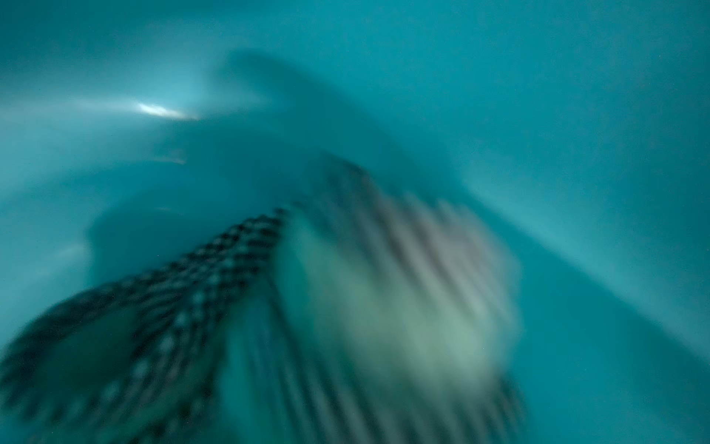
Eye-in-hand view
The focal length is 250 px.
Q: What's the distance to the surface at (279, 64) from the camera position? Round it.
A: About 6 cm.
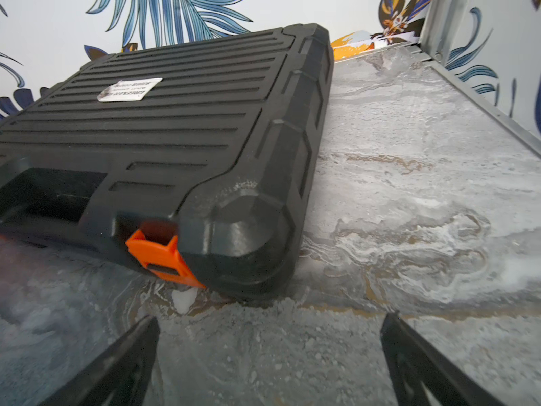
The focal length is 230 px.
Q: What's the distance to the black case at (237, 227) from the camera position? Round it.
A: About 11 cm.
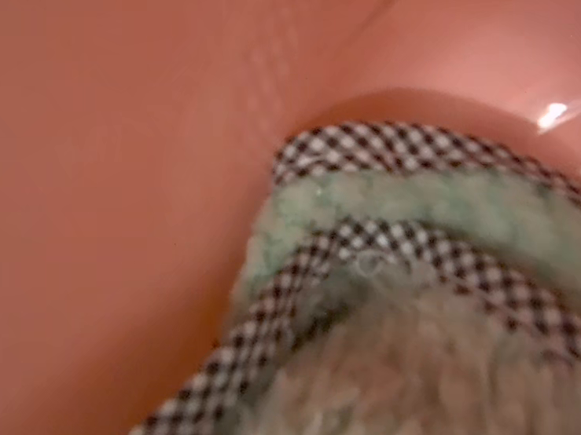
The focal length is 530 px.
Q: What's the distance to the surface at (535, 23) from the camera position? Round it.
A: About 7 cm.
